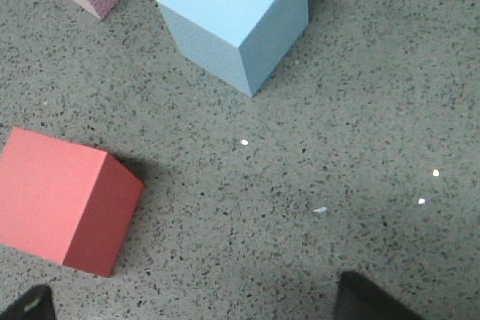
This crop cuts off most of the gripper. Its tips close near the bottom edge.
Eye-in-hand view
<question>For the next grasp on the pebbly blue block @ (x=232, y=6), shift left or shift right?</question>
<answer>The answer is right.</answer>
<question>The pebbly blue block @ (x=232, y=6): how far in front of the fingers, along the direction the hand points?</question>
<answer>Around 180 millimetres to go.</answer>
